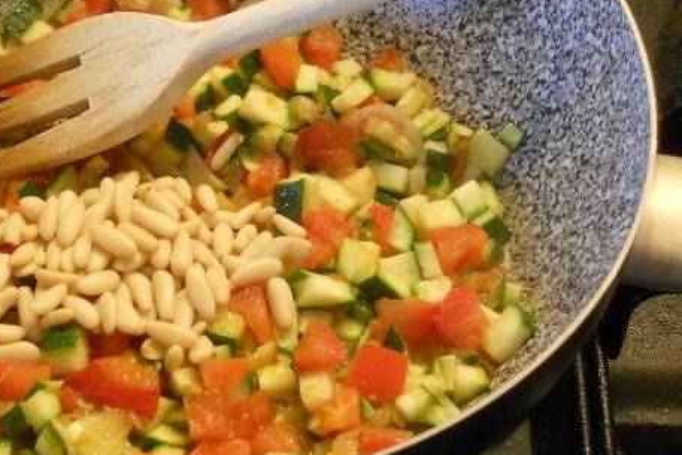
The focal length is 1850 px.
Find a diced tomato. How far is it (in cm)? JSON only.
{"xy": [118, 385], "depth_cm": 52.7}
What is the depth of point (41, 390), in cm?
52.2
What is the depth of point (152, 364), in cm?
53.3
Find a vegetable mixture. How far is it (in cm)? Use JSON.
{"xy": [158, 257], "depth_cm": 53.7}
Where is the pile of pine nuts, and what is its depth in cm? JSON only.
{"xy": [127, 264], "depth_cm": 53.9}
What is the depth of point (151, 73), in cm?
55.4
